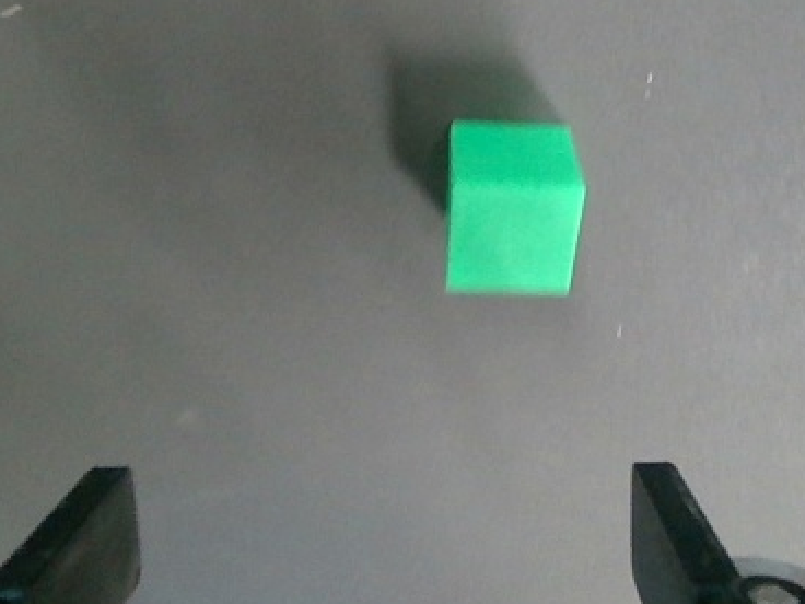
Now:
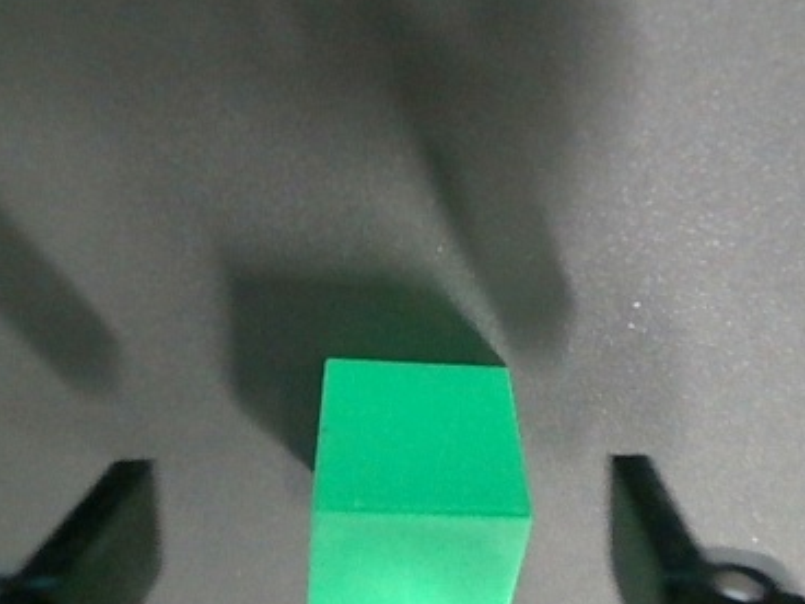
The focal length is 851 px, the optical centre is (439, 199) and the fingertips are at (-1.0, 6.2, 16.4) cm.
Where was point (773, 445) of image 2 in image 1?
[752, 187]
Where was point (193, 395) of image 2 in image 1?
[362, 156]
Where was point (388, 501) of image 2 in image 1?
[497, 182]
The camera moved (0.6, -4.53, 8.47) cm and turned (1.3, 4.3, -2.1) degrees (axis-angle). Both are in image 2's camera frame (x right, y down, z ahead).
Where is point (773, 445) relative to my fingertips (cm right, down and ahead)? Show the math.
Same point in image 1: (752, 187)
Lens distortion: small
Corrected for the turn = (752, 187) rotated by (-1.3, -4.3, 2.1) degrees = (681, 216)
Shift in y = 216 - 445 = -229 px
Pixels from centre = 216 - 199 = 17 px
Depth = (focal length * move down - pixels from centre * move ahead) / shift = (851 * (-4.53) - 17 * 8.47) / (-229) = (-3855.03 - 143.99) / (-229) = -3999.02 / (-229) = 17.5 cm
Right of the camera = (x - centre x) * depth / focal length = (773 - 439) * 17.5 / 851 = 6.9 cm
Down from the camera = (y - centre y) * depth / focal length = (445 - 199) * 17.5 / 851 = 5.1 cm
From the fingertips = (right, down, depth) - fingertips = (6.9, 5.1, 17.5) - (-1.0, 6.2, 16.4) = (7.9, -1.1, 1.1) cm
Between the fingers? no
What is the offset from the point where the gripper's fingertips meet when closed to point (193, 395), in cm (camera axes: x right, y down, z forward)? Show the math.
Same point in image 1: (362, 156)
Lens distortion: small
Corrected for the turn = (362, 156) rotated by (-1.3, -4.3, 2.1) degrees = (298, 171)
Shift in y = 171 - 395 = -224 px
Pixels from centre = 171 - 199 = -28 px
Depth = (focal length * move down - pixels from centre * move ahead) / shift = (851 * (-4.53) - (-28) * 8.47) / (-224) = (-3855.03 - (-237.16)) / (-224) = -3617.87 / (-224) = 16.2 cm
Right of the camera = (x - centre x) * depth / focal length = (193 - 439) * 16.2 / 851 = -4.7 cm
Down from the camera = (y - centre y) * depth / focal length = (395 - 199) * 16.2 / 851 = 3.7 cm
From the fingertips = (right, down, depth) - fingertips = (-4.7, 3.7, 16.2) - (-1.0, 6.2, 16.4) = (-3.7, -2.5, -0.2) cm
Between the fingers? no
